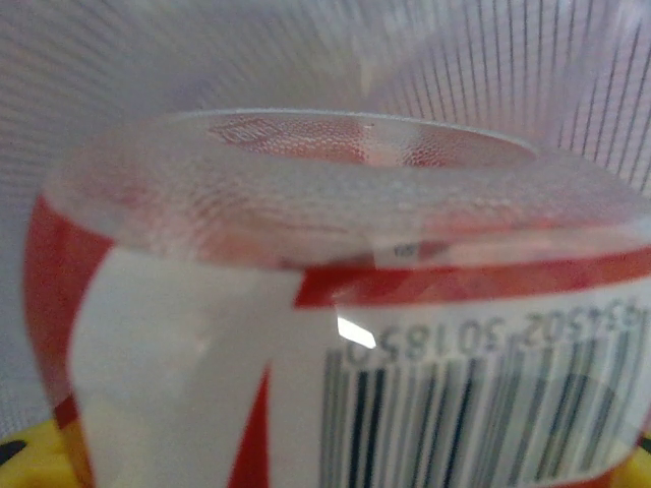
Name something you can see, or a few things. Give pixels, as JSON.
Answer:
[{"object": "red-labelled bottle", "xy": [336, 305]}]

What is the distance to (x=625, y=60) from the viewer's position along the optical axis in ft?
0.60

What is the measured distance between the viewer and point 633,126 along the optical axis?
0.21m

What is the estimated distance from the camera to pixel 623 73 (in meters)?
0.19

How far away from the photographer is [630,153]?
0.734ft

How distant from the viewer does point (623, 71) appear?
0.616 feet
